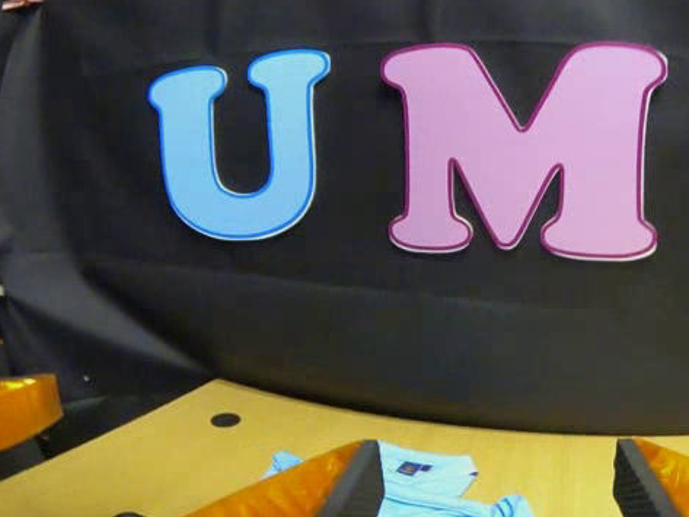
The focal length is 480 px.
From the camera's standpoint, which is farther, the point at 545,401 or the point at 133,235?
the point at 133,235

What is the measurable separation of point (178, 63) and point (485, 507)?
80.8 centimetres

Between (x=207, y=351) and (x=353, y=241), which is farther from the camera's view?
(x=207, y=351)

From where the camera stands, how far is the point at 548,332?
53.7cm

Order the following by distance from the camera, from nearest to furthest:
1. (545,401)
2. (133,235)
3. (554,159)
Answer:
(554,159), (545,401), (133,235)

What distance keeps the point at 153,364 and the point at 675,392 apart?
2.906ft

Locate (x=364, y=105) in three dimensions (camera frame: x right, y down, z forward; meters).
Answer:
(0.017, -0.210, 0.545)

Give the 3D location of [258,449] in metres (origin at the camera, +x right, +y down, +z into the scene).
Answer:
(-0.144, 0.310, 0.630)

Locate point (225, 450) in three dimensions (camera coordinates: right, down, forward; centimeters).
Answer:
(-19.6, 31.3, 62.7)

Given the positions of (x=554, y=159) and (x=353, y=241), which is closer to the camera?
(x=554, y=159)

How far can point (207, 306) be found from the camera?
2.531 ft

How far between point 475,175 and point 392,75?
171mm

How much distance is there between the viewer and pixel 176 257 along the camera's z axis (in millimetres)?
748

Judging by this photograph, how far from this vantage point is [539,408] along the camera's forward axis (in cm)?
58.4

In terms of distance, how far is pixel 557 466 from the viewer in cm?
51.0

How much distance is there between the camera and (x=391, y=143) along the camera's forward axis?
0.55 meters

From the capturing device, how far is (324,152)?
1.919ft

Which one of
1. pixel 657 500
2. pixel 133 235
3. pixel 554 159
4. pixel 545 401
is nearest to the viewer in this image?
pixel 657 500

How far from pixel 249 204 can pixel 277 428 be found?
382 mm

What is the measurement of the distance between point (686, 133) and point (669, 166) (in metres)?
0.05

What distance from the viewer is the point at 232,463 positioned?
591 mm

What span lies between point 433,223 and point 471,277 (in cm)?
8.9

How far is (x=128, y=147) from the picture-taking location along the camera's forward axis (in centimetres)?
73.1
